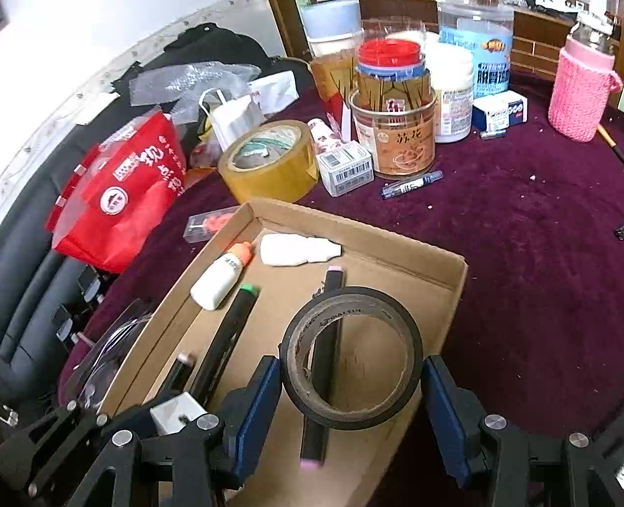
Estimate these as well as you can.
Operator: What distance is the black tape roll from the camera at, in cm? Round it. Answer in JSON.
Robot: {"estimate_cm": 20}
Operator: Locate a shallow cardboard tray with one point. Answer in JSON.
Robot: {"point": [395, 249]}
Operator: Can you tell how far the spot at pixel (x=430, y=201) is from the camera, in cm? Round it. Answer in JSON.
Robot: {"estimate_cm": 27}
